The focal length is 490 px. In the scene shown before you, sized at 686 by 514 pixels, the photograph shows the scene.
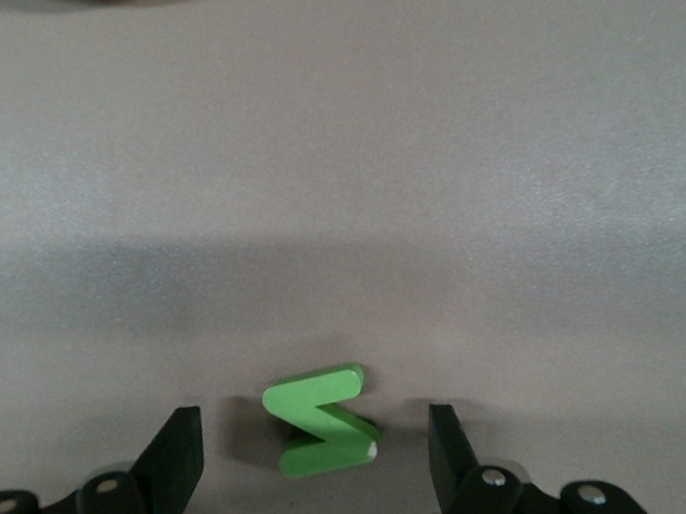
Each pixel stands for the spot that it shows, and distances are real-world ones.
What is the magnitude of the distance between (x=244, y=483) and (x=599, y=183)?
0.491ft

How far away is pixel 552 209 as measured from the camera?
150 mm

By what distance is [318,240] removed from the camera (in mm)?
159

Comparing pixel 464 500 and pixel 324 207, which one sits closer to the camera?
pixel 464 500

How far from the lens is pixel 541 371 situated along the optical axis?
0.499 ft

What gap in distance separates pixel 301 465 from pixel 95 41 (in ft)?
0.518

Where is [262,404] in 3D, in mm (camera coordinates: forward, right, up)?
(163, -27, -49)

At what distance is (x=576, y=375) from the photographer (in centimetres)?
15.1

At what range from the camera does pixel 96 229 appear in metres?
0.168

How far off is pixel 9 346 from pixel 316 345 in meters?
0.110

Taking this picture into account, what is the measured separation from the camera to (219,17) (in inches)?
6.34

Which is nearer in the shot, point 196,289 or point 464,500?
point 464,500

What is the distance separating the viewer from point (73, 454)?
0.171 m

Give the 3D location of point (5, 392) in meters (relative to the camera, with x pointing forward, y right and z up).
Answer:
(0.174, -0.120, -0.048)

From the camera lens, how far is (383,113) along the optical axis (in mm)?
156

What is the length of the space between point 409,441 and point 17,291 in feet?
0.476

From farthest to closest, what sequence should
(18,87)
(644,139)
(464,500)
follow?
(18,87), (644,139), (464,500)

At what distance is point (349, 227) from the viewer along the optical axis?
6.22 inches

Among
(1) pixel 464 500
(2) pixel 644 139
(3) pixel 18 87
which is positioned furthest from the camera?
(3) pixel 18 87

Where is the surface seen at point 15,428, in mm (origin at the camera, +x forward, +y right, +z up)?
(174, -116, -61)

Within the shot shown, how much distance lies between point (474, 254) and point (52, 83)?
0.510 ft

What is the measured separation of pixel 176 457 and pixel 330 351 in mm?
54
